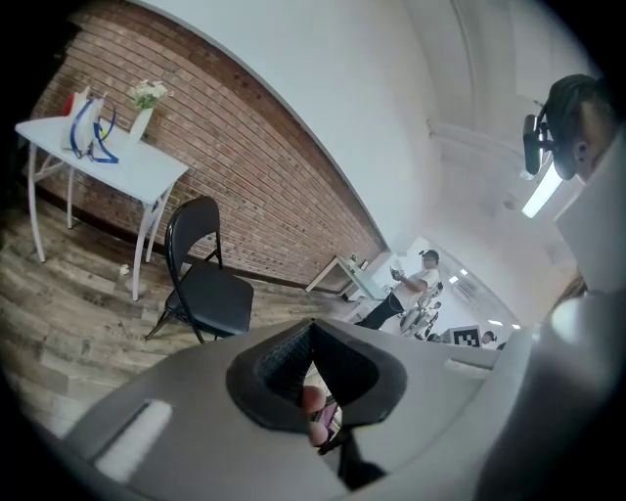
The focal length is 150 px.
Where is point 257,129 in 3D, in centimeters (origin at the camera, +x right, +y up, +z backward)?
(-35.1, 75.6, -77.2)

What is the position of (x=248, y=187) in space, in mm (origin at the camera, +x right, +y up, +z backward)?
(-462, 435, -987)

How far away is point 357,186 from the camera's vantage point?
4.256 ft

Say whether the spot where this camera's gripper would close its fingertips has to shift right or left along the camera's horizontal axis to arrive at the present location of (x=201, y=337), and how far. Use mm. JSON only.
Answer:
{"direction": "left", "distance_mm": 491}

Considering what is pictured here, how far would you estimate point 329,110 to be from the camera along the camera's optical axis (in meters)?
0.76

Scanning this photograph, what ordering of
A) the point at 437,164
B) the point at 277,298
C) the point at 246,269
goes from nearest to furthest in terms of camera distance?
the point at 246,269 < the point at 277,298 < the point at 437,164

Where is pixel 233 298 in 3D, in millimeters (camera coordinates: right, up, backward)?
(-415, -273, -700)

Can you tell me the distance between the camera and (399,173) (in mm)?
1464

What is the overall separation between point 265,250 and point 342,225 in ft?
3.10

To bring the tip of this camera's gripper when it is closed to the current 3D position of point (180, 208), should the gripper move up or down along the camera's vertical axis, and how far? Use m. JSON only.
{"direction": "up", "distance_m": 0.171}

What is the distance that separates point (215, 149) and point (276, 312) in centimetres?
146.0

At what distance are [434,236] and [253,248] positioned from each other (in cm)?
315.1

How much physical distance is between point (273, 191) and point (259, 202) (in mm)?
137

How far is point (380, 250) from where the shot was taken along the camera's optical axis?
275.9cm

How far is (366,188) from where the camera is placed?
4.491 feet

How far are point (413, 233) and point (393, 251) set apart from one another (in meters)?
0.57

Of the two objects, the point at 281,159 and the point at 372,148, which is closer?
the point at 281,159

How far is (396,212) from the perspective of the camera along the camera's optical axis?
6.376ft

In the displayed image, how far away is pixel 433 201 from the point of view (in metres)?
2.42

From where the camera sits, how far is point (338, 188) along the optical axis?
4.526ft

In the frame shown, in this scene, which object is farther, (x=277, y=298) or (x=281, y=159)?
(x=277, y=298)

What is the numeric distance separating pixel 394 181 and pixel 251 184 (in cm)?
152.1

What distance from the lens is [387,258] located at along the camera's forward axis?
2.78 meters

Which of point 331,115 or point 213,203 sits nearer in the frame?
point 213,203

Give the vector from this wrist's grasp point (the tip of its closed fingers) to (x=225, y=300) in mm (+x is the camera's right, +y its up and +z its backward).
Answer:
(-442, -217, -544)

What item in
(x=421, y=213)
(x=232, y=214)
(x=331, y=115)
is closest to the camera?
(x=331, y=115)

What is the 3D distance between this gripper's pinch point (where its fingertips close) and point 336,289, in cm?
288.9
